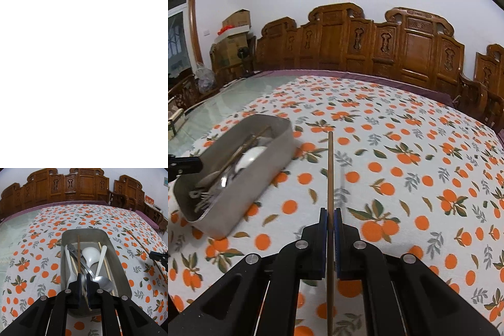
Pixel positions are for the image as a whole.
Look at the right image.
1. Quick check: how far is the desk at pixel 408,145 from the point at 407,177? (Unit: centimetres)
Roughly 8.4 cm.
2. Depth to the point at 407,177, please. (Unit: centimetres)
Roughly 22.3 cm.
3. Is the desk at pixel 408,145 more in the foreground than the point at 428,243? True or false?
False.
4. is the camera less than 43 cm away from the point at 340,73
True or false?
False.
